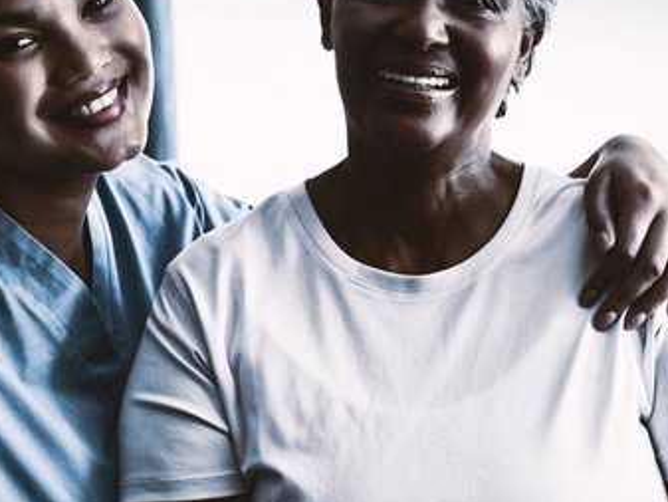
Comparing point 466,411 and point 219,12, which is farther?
point 219,12

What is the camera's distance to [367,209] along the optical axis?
3.88 ft

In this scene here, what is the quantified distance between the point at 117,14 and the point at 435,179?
0.36m

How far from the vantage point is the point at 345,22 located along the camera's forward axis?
1.12m

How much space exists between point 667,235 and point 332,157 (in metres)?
1.06

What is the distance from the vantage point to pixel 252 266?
1148 mm

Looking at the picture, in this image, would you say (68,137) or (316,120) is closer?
(68,137)

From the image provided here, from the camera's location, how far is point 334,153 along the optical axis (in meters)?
2.08

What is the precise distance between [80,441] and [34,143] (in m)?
0.28

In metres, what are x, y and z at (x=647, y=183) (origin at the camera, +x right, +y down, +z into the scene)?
(0.28, -0.06, 1.12)

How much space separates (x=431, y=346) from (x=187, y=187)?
19.8 inches

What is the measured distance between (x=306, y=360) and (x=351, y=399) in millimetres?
57

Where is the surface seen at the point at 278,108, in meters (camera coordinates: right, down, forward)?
(-0.09, -0.24, 2.06)

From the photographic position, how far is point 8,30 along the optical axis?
1141 mm

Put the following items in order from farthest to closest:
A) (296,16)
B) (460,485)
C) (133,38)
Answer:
1. (296,16)
2. (133,38)
3. (460,485)

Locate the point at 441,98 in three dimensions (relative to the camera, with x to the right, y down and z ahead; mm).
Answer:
(97, -138, 1119)

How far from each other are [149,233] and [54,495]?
14.1 inches

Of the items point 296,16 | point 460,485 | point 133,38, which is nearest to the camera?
point 460,485

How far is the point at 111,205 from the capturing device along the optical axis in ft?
4.47

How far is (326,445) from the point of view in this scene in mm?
1066

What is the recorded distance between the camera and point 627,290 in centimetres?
106

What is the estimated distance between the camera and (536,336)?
3.55 feet

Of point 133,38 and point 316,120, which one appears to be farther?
point 316,120
